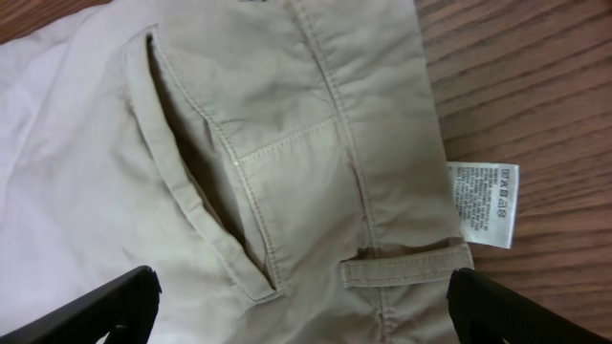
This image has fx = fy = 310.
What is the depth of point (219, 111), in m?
0.172
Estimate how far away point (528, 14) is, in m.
0.146
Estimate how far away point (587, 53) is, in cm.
14.2
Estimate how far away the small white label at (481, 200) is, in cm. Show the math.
True size ≈ 4.2 cm
Edge pixels: (479, 242), (483, 163)
Apparent size = √((483 - 479)² + (242 - 163)²) = 79 px
Distance = focal length · true size / apparent size = 310 · 4.2 / 79 = 16.5 cm
